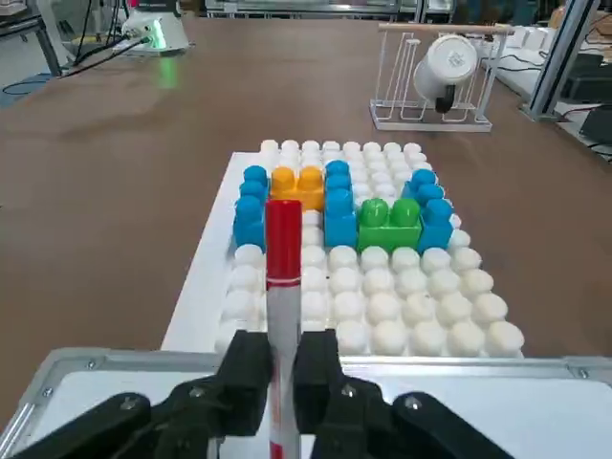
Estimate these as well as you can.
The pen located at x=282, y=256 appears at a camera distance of 5.0 inches.
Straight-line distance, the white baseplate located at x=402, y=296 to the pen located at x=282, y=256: 9.1 inches.
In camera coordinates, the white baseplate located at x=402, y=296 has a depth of 13.1 inches.
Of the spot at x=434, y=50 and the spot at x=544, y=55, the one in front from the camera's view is the spot at x=434, y=50.
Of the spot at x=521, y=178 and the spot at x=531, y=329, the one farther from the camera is the spot at x=521, y=178.
